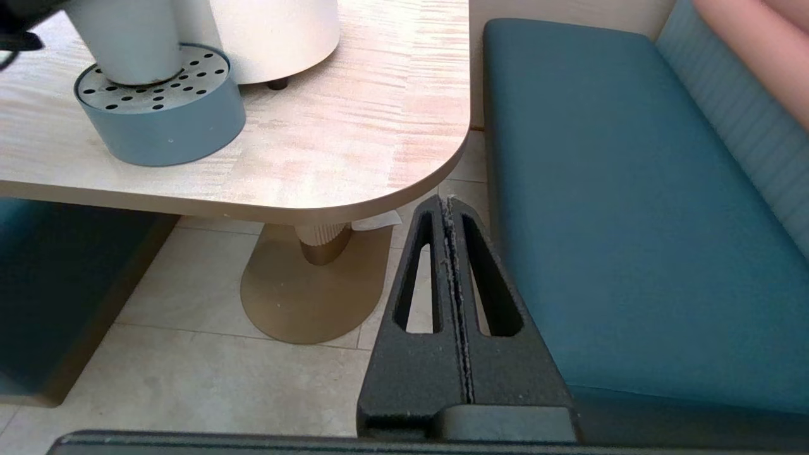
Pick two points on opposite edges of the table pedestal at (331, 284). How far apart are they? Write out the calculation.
Physical size ~ 38.2 cm
Edges: (241, 284), (383, 284)
Size in pixels = 383 - 241 = 142 px
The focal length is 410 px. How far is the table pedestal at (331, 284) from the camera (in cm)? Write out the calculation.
Distance = focal length * physical size / size in pixels = 410 * 38.2 / 142 = 110.3 cm
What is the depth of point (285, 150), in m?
0.353
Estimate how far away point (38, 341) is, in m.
0.796
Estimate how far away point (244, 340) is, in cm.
99.3
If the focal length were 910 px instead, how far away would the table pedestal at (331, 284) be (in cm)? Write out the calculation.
Distance = focal length * physical size / size in pixels = 910 * 38.2 / 142 = 244.8 cm
